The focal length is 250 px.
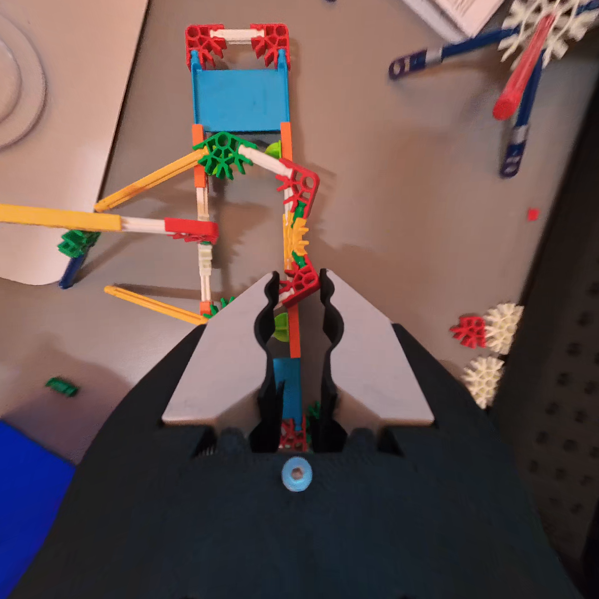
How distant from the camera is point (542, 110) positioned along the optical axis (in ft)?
0.607

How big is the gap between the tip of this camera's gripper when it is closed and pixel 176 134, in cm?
12.9

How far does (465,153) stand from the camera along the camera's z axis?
0.602 feet

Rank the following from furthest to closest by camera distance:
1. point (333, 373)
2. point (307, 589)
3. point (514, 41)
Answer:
point (514, 41), point (333, 373), point (307, 589)

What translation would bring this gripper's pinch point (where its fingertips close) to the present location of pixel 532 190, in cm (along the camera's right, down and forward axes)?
(17.4, -6.6, 3.6)

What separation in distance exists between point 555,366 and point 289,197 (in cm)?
21.1

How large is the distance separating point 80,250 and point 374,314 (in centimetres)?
16.0

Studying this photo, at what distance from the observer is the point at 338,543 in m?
0.041

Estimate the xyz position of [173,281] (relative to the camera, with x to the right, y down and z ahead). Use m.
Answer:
(-0.087, -0.012, 0.174)

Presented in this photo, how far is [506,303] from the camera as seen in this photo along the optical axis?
0.625ft

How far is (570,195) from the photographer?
0.177 m

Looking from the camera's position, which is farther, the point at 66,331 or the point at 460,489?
the point at 66,331

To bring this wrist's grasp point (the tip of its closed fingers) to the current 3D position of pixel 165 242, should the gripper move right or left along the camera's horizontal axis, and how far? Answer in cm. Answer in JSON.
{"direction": "left", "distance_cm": 9.2}

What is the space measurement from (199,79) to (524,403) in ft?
0.991

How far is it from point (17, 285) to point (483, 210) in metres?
0.329

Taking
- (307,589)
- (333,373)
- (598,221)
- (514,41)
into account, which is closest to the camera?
(307,589)

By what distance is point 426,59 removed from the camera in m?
0.165

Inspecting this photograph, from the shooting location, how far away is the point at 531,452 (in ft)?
0.569

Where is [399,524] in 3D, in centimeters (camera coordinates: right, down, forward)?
(1.7, 3.8, 4.3)

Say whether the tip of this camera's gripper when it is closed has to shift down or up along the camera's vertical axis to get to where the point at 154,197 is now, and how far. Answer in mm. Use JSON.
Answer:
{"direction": "up", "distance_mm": 54}

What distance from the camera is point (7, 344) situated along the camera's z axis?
0.550 feet

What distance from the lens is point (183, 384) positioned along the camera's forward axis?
0.234ft

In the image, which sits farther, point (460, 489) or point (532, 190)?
point (532, 190)

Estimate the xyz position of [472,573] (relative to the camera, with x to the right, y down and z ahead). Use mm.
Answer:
(26, 41, 38)

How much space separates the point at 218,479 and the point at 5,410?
0.222 m

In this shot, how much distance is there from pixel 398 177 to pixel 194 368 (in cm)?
18.4

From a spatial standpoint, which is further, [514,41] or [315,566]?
[514,41]
